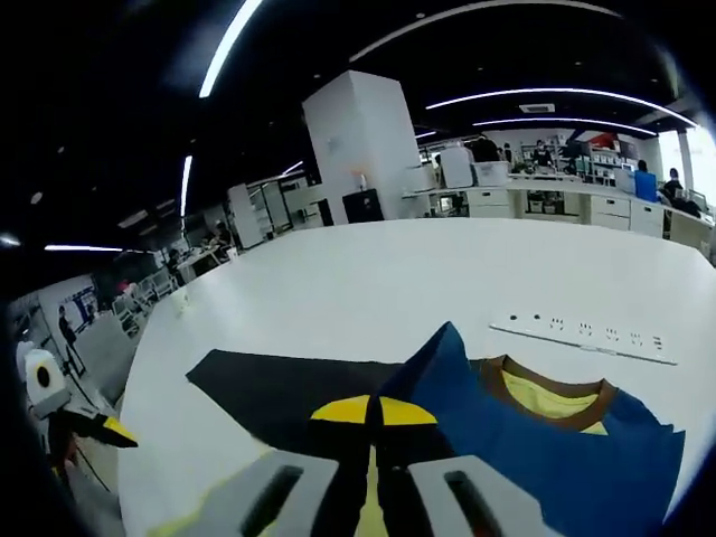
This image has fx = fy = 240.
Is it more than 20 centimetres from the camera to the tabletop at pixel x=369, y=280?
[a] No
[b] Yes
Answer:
b
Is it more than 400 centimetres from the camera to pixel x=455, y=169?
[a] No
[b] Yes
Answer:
a
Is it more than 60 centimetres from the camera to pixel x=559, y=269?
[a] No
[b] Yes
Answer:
a
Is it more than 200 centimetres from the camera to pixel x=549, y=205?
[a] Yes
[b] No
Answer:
a
